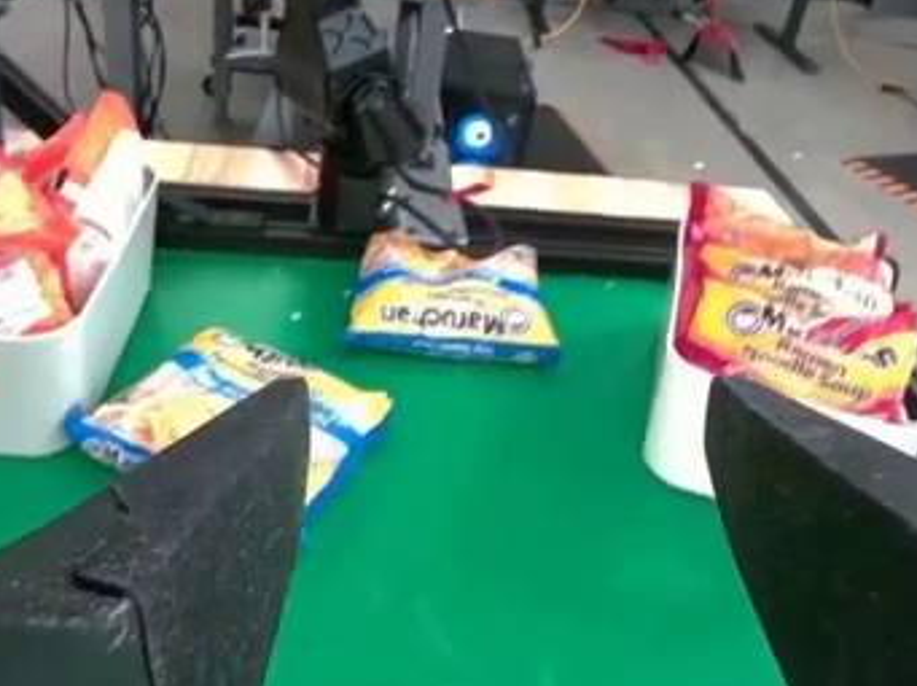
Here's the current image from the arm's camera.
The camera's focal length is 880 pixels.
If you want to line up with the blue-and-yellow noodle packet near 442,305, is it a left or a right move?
left
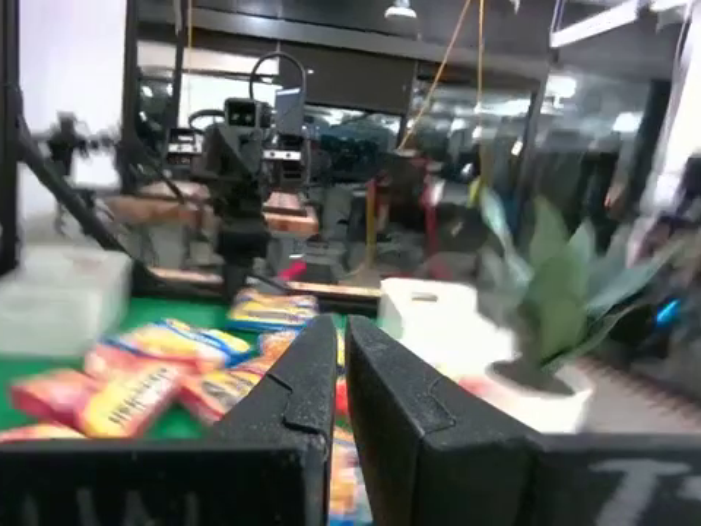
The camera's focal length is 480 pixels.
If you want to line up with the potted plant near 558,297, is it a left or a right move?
right
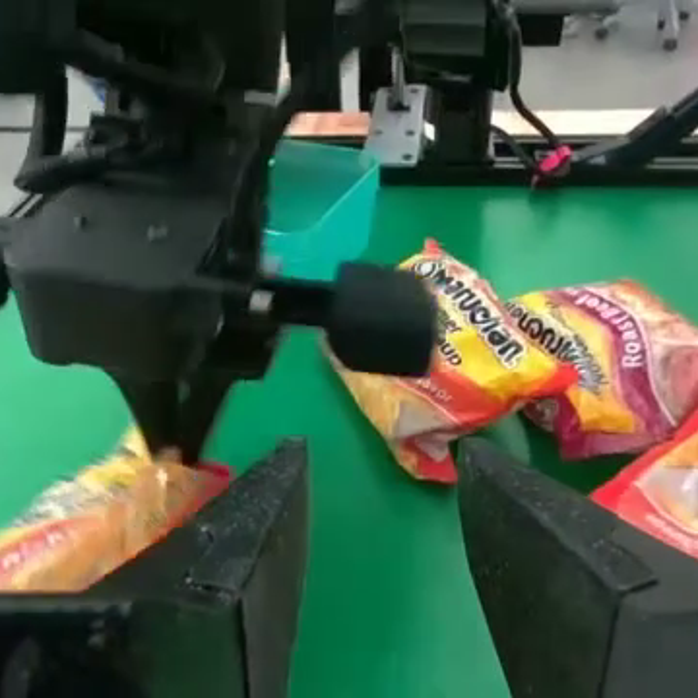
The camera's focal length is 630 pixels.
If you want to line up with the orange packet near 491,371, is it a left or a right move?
right
